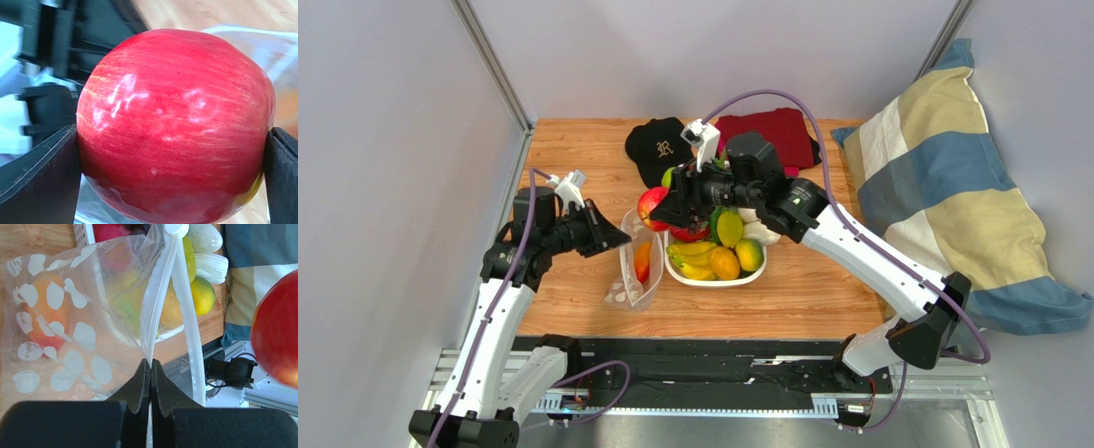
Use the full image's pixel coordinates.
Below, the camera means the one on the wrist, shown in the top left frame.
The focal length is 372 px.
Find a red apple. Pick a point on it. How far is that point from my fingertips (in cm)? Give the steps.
Where the fingertips would meet: pixel (169, 136), depth ≈ 14.9 cm
Red apple: pixel (175, 124), depth ≈ 11.4 cm
Ahead = object depth - fingertip depth = 11.4 - 14.9 = -3.5 cm
Right of the fingertips ≈ 0.2 cm
Down from the fingertips ≈ -0.7 cm
Straight-line distance = √(ahead² + right² + down²) = √((-3.5)² + 0.2² + (-0.7)²) = 3.6 cm
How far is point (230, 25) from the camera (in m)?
0.530
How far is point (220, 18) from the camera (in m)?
0.542
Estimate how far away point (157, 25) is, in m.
0.594
